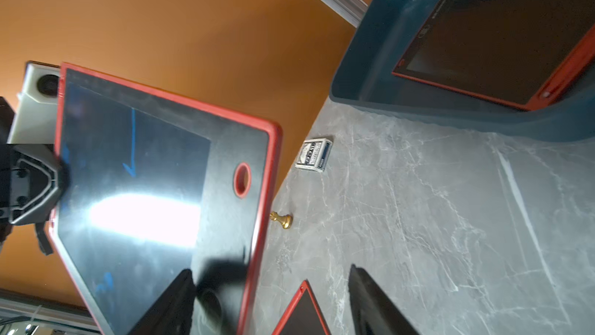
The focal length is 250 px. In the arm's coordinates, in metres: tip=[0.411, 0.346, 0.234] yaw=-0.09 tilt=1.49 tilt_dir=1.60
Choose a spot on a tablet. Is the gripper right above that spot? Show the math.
Tablet: at (512, 35)
Going straight down, the gripper lands at: (274, 282)
Gap right in the image ≈ 0.167 m
Gap up in the image ≈ 0.238 m
Image right, in the arm's axes = (cos(yaw), sin(yaw)) = (cos(-0.09), sin(-0.09)) = (0.996, -0.090)
Image up, in the arm's axes = (-sin(yaw), cos(yaw)) = (0.090, 0.996)
Move = gap right * image right + gap up * image up = 0.167 * (0.996, -0.090) + 0.238 * (0.090, 0.996) = (0.188, 0.222) m
Goal = tip + move = (0.411, 0.346) + (0.188, 0.222) = (0.599, 0.568) m
Distance to move = sqrt(0.188^2 + 0.222^2) = 0.291 m
Lined up (within 0.02 m)? 0.291 >= 0.02, so no
